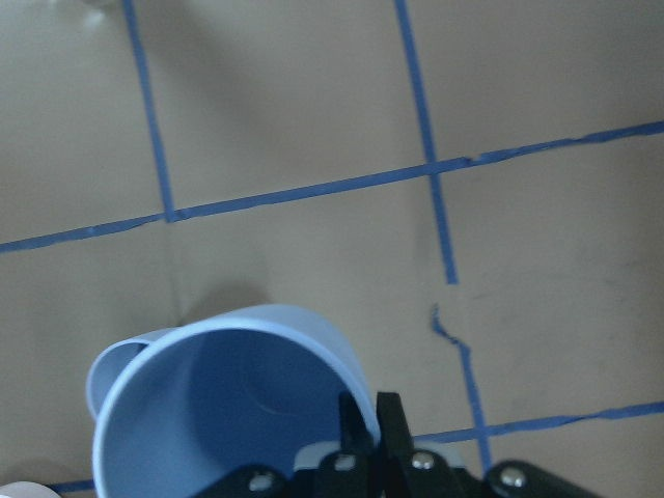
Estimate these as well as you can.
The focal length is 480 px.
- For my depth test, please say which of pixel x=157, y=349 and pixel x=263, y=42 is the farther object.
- Pixel x=263, y=42
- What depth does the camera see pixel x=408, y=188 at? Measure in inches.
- Roughly 16.7 inches
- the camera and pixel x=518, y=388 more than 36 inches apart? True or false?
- False
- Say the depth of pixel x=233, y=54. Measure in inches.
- Roughly 17.0 inches
